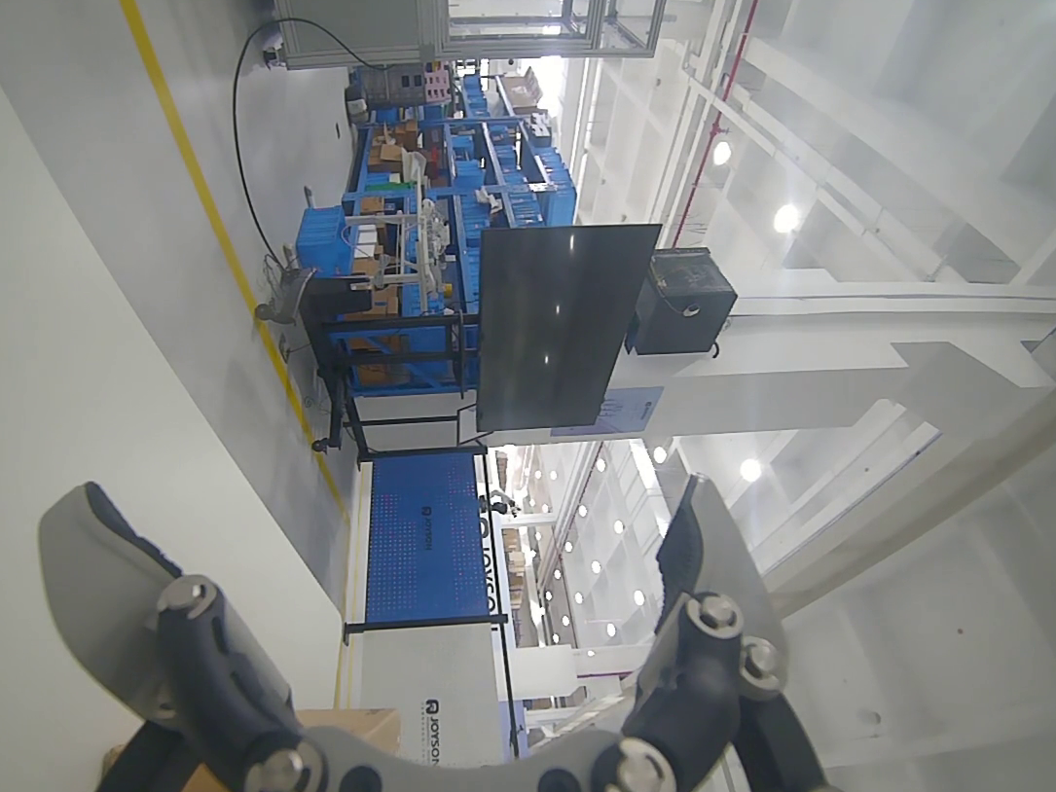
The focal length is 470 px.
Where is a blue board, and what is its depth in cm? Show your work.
Position in the image: (423, 570)
Endpoints: (369, 539), (480, 533)
Span in the image = √((480 − 369)² + (539 − 533)²) = 111 px
Actual span ≈ 85.9 cm
Distance = focal length × actual span / span in the image = 470 × 85.9 / 111 = 363.7 cm
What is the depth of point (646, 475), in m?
5.402
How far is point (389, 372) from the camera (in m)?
3.294
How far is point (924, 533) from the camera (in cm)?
410.6
